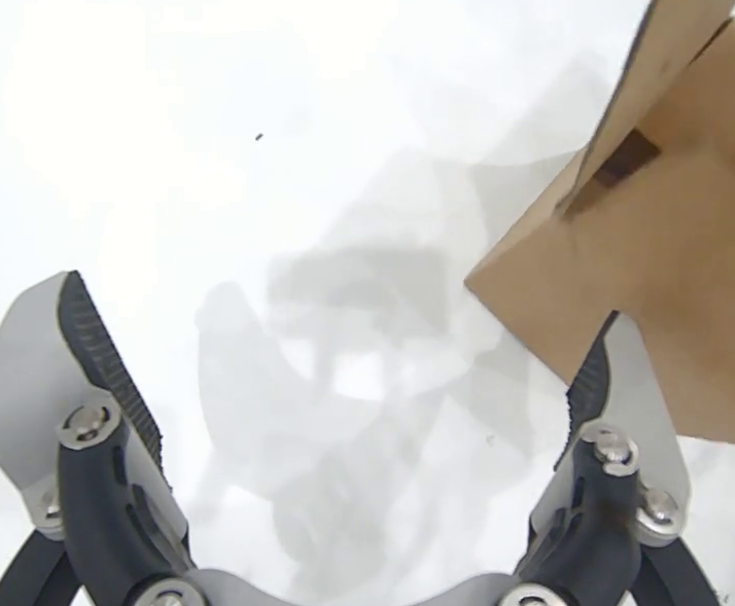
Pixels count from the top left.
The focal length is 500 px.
Report the depth value at pixel column 435, row 28.
[A] 0.428 m
[B] 0.104 m
[C] 0.211 m
C
What is the Euclidean distance between pixel column 7, row 293 and pixel column 85, row 126?
[A] 0.036 m
[B] 0.075 m
B
closer to camera: pixel column 7, row 293 or pixel column 663, row 422?
[A] pixel column 663, row 422
[B] pixel column 7, row 293
A
Find the depth of pixel column 342, row 537.
[A] 0.122 m
[B] 0.180 m
B
Pixel column 85, row 126 — depth?
[A] 0.111 m
[B] 0.063 m
[C] 0.196 m
C
